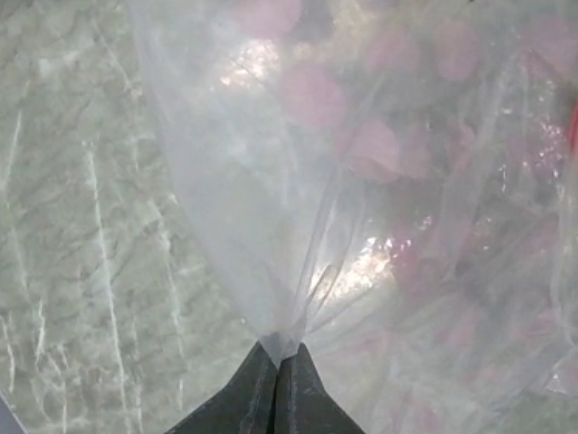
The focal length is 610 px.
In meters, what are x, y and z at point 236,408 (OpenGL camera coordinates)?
(-0.009, -0.031, -0.096)

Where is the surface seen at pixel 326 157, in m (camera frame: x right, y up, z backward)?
(0.017, 0.027, -0.285)

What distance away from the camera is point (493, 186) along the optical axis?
0.271 m

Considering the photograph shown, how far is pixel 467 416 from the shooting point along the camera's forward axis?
303 millimetres

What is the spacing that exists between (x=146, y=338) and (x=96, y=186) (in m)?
0.086

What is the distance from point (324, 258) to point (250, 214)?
1.66 inches

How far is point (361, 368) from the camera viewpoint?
0.304 metres

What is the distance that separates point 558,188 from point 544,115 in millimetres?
32

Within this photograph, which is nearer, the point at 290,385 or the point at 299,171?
the point at 290,385

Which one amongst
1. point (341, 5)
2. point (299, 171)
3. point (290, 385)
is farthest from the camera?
point (299, 171)

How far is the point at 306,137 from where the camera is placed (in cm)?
28.5

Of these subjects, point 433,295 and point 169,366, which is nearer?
point 433,295

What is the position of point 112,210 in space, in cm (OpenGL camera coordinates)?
(-9.1, 0.3, -31.8)

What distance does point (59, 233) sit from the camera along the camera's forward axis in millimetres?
327

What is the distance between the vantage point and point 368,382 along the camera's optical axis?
305mm

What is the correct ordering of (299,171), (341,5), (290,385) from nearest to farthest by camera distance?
1. (290,385)
2. (341,5)
3. (299,171)

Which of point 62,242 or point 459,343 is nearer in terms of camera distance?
point 459,343

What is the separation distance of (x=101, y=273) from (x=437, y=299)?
0.177 metres

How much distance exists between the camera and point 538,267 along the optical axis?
27.5 cm

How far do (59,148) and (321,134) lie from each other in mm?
135

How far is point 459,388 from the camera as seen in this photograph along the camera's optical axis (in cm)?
29.9

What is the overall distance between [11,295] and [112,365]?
0.069m

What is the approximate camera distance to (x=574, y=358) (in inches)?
11.20
